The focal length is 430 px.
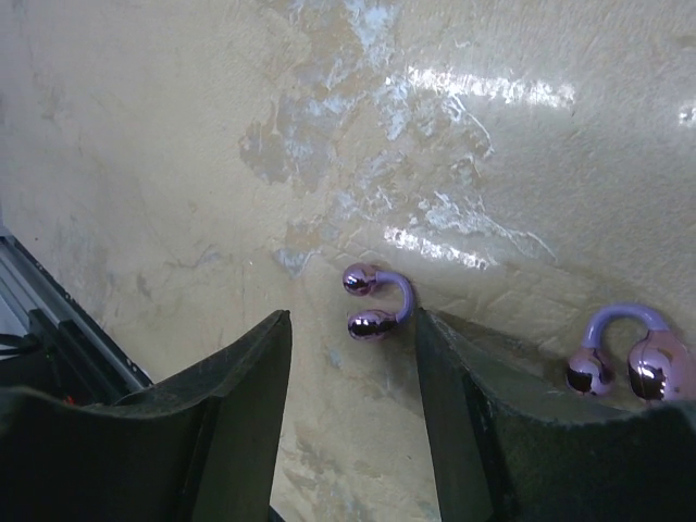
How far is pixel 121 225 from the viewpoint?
31.1cm

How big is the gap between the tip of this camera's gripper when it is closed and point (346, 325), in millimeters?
29

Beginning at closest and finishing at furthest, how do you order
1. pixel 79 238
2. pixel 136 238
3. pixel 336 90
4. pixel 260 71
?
1. pixel 336 90
2. pixel 260 71
3. pixel 136 238
4. pixel 79 238

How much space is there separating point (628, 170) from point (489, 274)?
47mm

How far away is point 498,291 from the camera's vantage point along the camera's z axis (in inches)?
5.22

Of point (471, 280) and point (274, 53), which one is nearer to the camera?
point (471, 280)

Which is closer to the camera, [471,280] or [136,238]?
[471,280]

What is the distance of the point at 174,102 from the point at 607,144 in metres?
0.222

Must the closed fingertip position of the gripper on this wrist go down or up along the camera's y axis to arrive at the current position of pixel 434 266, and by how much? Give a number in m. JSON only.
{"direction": "up", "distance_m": 0.018}

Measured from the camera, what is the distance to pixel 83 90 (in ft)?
1.063

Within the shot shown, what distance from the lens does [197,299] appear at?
252 millimetres

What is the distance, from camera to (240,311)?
0.225 meters

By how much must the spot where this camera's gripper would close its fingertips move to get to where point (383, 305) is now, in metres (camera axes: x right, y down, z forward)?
(0.011, -0.004, 0.014)

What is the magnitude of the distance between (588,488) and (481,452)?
28 millimetres

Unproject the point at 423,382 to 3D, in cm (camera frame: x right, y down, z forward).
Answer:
(2.1, 3.6, 13.3)

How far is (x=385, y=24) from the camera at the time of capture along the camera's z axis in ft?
0.478

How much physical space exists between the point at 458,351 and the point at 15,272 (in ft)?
2.038

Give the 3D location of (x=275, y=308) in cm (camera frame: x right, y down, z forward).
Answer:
(-3.9, 2.0, 20.6)

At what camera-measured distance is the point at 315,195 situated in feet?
0.584

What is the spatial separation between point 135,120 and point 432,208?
0.227m

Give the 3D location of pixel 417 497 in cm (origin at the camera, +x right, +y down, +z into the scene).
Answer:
(2.3, 8.9, 16.5)

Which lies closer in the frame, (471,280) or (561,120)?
(561,120)

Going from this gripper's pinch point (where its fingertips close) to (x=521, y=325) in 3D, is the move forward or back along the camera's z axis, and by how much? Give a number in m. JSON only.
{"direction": "back", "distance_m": 0.020}

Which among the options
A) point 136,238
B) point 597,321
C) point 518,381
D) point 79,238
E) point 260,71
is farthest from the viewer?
point 79,238

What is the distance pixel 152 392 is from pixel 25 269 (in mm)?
561

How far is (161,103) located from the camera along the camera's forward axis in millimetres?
250

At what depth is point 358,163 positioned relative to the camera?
16.1cm
